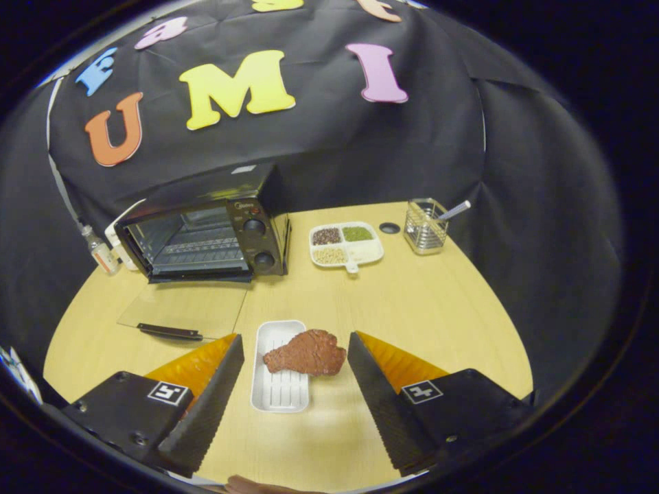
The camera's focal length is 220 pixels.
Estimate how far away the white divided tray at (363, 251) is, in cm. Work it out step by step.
Physical span ≈ 15.7 cm
Opposite edges: (310, 252), (381, 244)
Span in the image = √((381 - 310)² + (252 - 244)²) = 71 px
Depth = focal length × physical span / span in the image = 220 × 15.7 / 71 = 48.6 cm
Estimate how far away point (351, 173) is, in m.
0.687
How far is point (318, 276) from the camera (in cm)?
42.4
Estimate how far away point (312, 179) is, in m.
0.697
